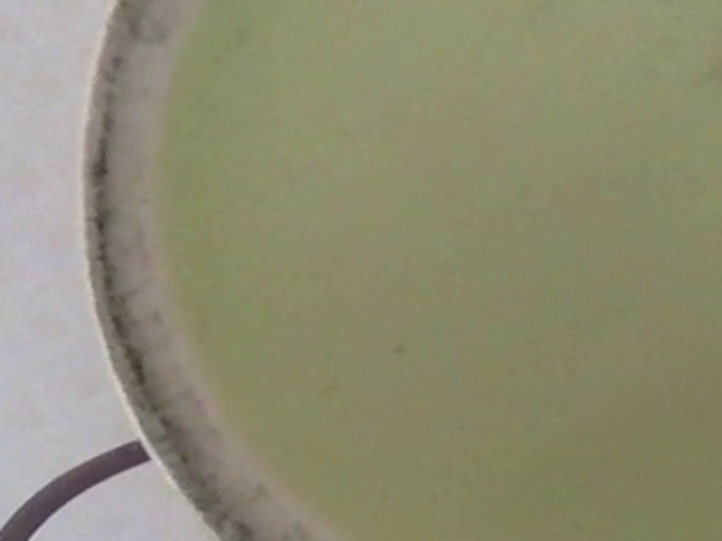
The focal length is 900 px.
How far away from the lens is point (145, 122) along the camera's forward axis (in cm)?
6.2

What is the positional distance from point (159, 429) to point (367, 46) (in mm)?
28

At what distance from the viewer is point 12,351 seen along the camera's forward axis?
2.187 ft

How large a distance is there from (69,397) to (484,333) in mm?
658

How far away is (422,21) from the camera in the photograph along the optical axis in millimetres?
59

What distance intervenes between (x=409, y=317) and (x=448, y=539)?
0.014m

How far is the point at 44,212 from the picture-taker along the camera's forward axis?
0.676m

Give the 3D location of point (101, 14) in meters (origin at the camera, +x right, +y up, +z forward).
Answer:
(-0.182, 0.182, 0.696)

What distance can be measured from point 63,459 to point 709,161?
0.671 m

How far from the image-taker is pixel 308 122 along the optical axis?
0.197ft

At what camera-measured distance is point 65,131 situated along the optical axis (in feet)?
2.241

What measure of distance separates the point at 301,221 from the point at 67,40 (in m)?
0.679

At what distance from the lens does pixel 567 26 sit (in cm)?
5.7

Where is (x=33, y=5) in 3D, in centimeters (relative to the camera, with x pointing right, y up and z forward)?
(-22.5, 18.4, 68.5)

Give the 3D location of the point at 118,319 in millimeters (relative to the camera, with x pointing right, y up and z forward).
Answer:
(-15, -3, 61)

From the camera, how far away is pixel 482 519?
5.3 cm

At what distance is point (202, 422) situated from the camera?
58mm

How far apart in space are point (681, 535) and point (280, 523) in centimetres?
2.4
